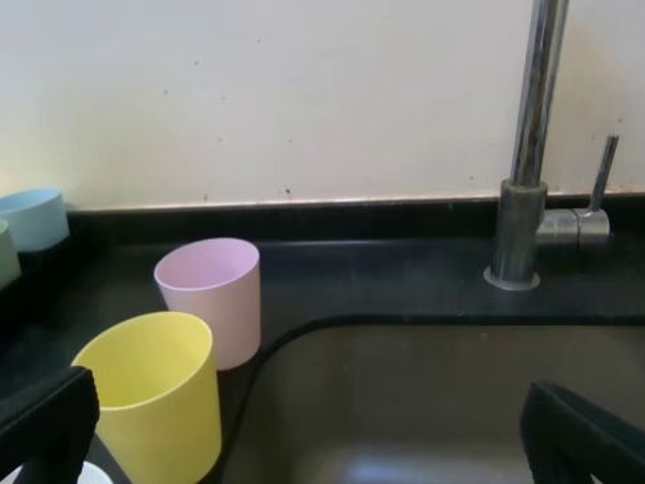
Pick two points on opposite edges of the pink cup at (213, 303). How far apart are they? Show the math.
True span ≈ 6.6 cm
Edges: (167, 303), (260, 303)
Span in pixels = 260 - 167 = 93 px
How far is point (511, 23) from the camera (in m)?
0.40
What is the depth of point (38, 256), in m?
0.46
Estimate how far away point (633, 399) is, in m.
0.29
